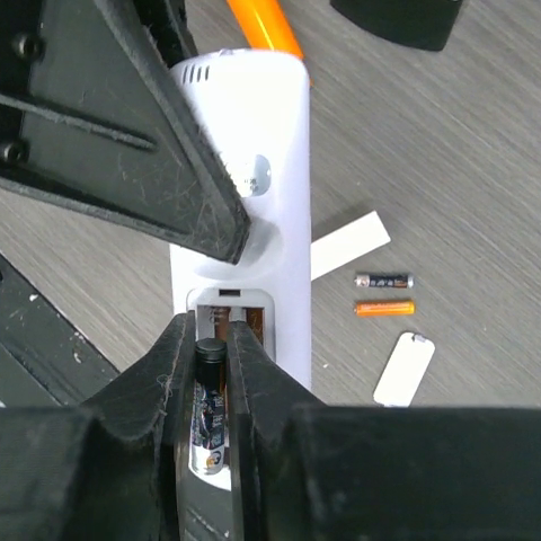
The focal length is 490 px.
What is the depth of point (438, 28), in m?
0.347
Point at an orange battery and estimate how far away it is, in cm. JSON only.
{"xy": [371, 309], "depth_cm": 37.4}
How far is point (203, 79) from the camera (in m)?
0.136
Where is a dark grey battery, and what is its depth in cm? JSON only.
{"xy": [209, 414], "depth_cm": 14.0}
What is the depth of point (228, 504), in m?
0.416
